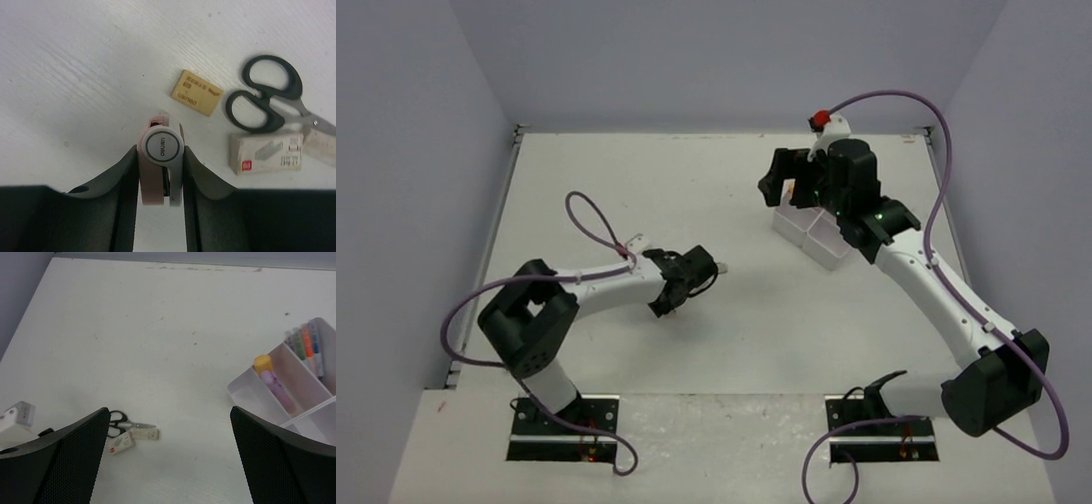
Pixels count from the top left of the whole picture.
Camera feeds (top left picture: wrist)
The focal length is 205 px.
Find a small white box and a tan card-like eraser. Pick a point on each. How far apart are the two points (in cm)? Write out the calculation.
Small white box: pixel (267, 153), depth ≈ 15.7 cm
Tan card-like eraser: pixel (197, 92), depth ≈ 14.4 cm
Gap across the image ≈ 7.1 cm
Depth gap = 15.7 − 14.4 = 1.3 cm
Straight-line distance = √(gap across the image² + depth gap²) = √(7.1² + 1.3²) = 7.2 cm
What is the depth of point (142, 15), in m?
0.140
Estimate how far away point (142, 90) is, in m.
0.153
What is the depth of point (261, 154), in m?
0.157
